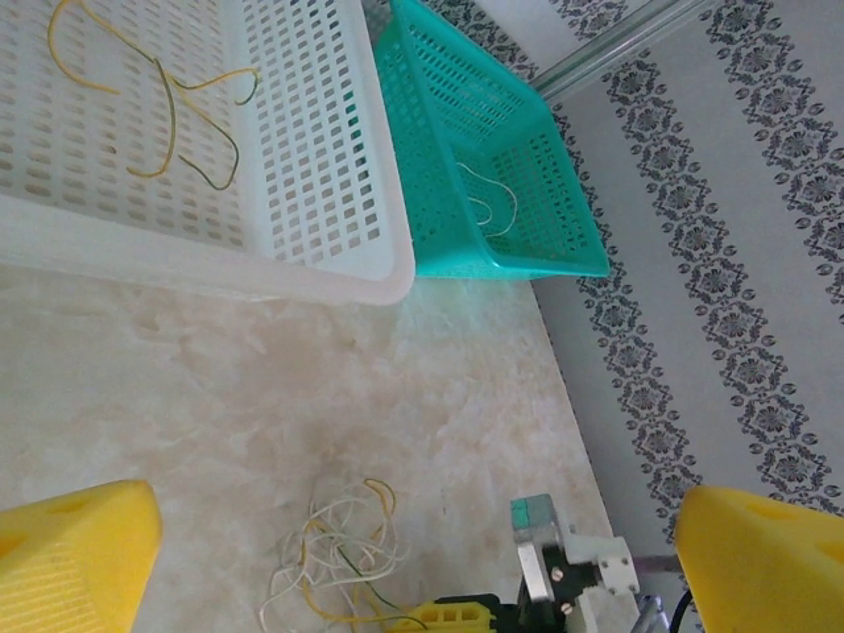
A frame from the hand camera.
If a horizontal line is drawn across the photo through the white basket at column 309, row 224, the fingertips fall below it.
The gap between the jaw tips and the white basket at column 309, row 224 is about 11 inches.
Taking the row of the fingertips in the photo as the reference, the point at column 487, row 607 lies below it.
